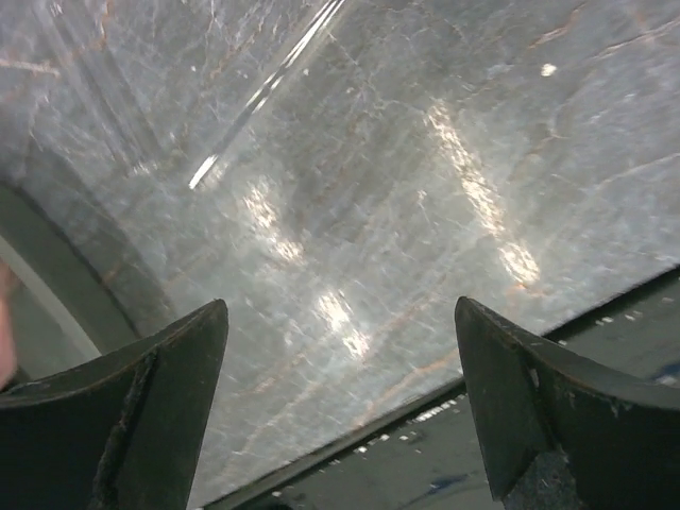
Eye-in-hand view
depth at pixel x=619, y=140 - 24.4 centimetres
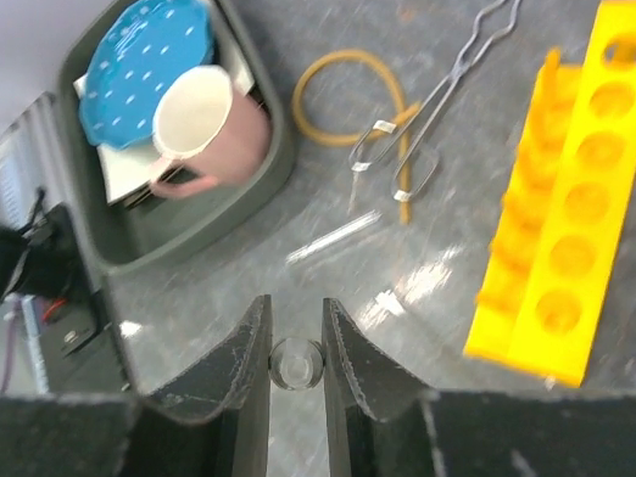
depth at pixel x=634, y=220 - 33.9 centimetres
